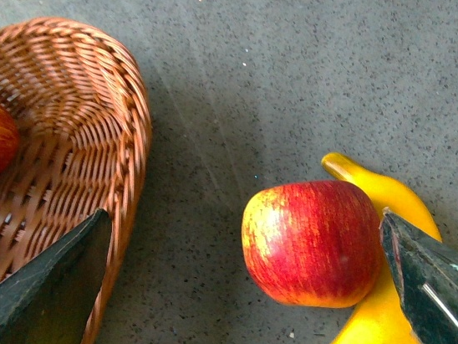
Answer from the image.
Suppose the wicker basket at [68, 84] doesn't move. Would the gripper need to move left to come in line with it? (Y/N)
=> Y
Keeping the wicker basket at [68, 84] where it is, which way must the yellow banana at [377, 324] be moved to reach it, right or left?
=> left
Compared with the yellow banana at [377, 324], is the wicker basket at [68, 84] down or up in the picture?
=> up
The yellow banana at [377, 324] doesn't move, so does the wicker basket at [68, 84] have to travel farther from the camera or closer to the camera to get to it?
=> closer
